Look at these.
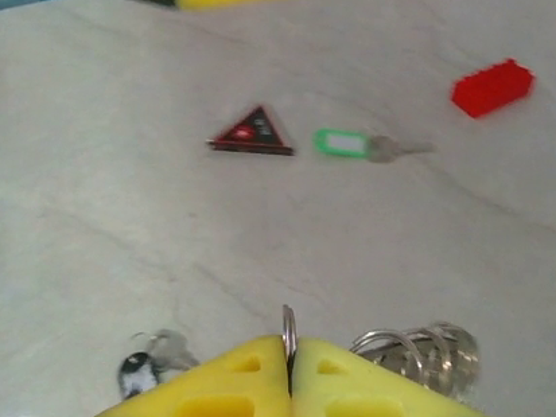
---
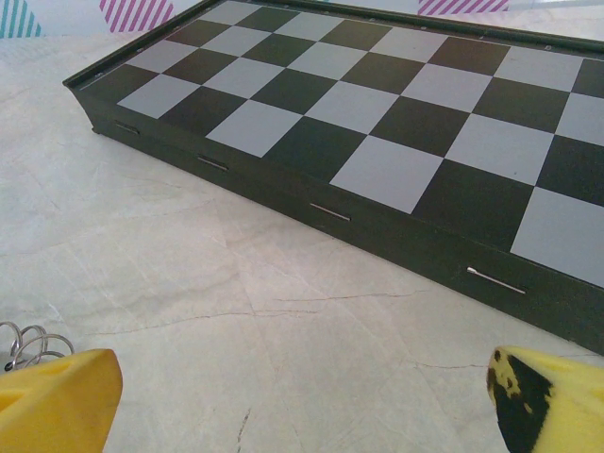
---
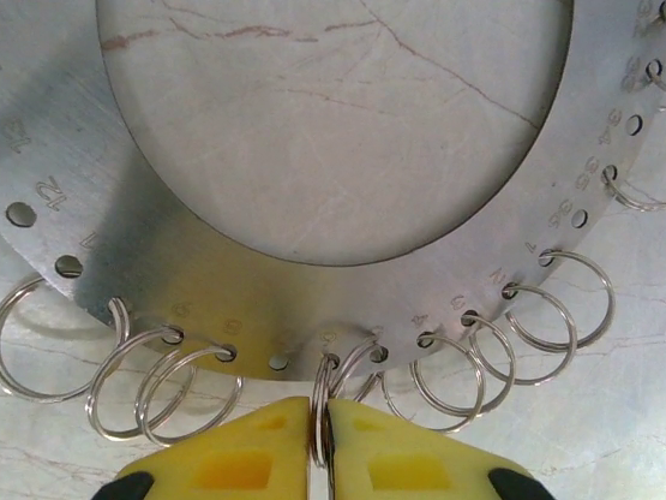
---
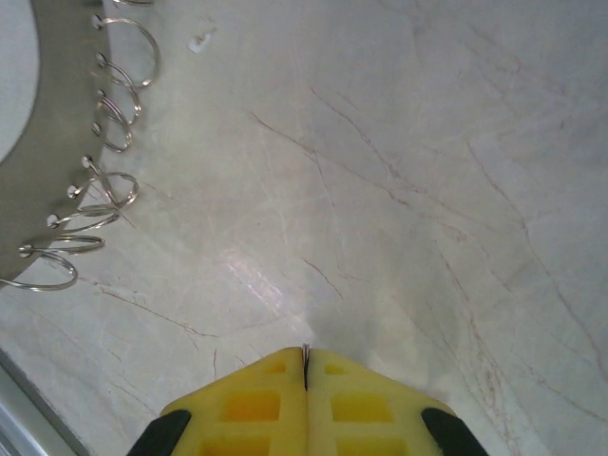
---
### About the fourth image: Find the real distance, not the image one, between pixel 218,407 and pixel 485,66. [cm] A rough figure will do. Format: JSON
{"value_cm": 11}

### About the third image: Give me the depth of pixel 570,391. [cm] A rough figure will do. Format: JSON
{"value_cm": 13}

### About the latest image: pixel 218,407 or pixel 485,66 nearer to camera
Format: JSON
{"value": "pixel 218,407"}

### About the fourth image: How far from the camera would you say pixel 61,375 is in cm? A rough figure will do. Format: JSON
{"value_cm": 16}

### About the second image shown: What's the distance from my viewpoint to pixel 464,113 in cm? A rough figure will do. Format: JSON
{"value_cm": 19}

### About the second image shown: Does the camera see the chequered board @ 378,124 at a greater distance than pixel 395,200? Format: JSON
{"value": true}

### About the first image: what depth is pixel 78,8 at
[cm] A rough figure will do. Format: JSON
{"value_cm": 58}

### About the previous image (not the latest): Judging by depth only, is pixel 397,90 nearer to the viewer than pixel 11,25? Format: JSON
{"value": false}

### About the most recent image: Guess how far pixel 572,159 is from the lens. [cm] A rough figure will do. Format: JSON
{"value_cm": 10}

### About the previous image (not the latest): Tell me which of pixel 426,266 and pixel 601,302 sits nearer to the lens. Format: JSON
{"value": "pixel 426,266"}

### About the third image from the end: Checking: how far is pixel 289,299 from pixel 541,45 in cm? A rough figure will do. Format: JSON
{"value_cm": 22}

